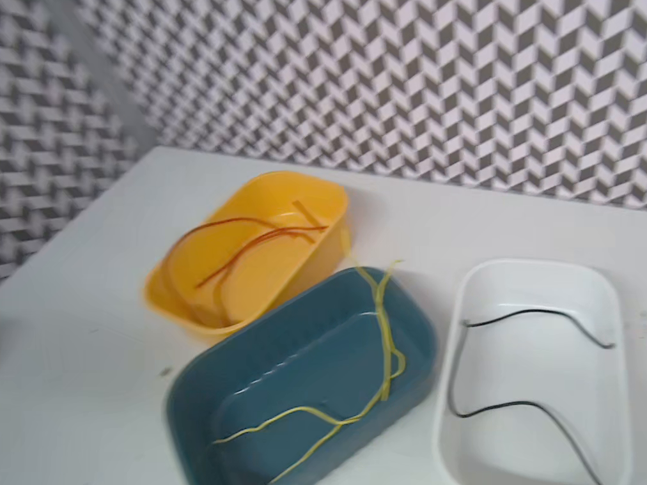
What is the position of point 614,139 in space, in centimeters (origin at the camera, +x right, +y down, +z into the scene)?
(35.8, -12.5, 47.3)

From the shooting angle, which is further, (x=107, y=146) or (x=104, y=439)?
(x=107, y=146)

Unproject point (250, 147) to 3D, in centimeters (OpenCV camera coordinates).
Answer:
(-10.8, -14.5, 81.2)

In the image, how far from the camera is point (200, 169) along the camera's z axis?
2.889 feet

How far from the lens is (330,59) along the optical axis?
2.011 ft

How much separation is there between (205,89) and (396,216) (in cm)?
35.6

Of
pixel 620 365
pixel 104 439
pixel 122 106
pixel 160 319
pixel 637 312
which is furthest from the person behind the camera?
pixel 122 106

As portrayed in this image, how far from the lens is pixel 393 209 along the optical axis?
65.2 centimetres

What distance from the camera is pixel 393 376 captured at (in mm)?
460

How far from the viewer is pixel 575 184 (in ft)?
1.755

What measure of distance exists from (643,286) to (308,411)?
0.420 m

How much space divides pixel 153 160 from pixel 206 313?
1.497ft

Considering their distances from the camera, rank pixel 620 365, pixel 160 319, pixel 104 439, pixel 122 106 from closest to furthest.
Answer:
pixel 620 365 < pixel 104 439 < pixel 160 319 < pixel 122 106

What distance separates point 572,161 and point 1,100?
807 millimetres

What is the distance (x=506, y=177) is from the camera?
0.586 metres

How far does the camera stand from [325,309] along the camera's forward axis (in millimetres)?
512

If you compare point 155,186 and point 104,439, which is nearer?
point 104,439

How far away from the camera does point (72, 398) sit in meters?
0.587

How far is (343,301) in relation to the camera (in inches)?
20.53

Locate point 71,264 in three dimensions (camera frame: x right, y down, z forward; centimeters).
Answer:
(-36.6, 4.2, 79.7)

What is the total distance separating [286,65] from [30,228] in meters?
0.476

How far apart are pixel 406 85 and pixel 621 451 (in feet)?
1.565
